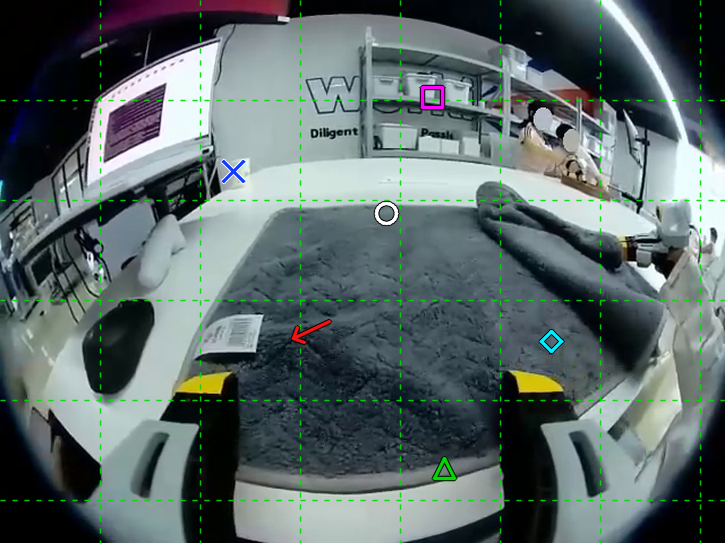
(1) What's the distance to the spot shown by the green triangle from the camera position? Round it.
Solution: About 7 cm from the camera.
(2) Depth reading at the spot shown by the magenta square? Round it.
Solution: 177 cm, roughly.
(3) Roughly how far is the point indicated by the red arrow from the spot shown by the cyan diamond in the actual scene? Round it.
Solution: I get 17 cm.
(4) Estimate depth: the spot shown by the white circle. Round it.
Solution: Around 33 cm.
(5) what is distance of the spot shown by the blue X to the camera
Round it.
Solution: 59 cm from the camera.
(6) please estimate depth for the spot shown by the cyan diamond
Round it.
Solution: Its depth is about 12 cm.
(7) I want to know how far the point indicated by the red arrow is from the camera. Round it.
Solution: Somewhere near 14 cm.
